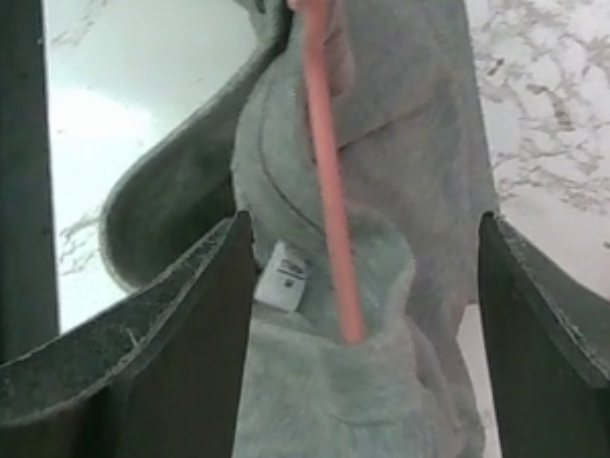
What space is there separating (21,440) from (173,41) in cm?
41.0

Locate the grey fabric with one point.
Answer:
(379, 110)

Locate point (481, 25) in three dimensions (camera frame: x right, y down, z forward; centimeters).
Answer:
(10.9, -12.5, 47.2)

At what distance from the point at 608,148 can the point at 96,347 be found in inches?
17.48

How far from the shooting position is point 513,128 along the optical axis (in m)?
0.469

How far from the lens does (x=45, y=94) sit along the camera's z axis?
1.433 ft

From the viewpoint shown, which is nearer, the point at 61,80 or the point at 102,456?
the point at 102,456

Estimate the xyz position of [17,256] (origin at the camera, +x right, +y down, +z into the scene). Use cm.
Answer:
(-14.8, 1.3, 42.8)

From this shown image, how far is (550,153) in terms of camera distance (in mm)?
471

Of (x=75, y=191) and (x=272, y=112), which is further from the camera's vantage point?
(x=75, y=191)

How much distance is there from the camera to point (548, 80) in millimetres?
475

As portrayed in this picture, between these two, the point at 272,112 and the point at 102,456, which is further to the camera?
the point at 272,112

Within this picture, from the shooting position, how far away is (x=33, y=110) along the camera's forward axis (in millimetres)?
436

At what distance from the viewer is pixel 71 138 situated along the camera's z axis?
43.3cm

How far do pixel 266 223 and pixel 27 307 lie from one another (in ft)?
0.817

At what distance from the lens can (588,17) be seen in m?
0.483

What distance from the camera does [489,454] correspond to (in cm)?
45.0

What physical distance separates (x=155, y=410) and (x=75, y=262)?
1.172 feet
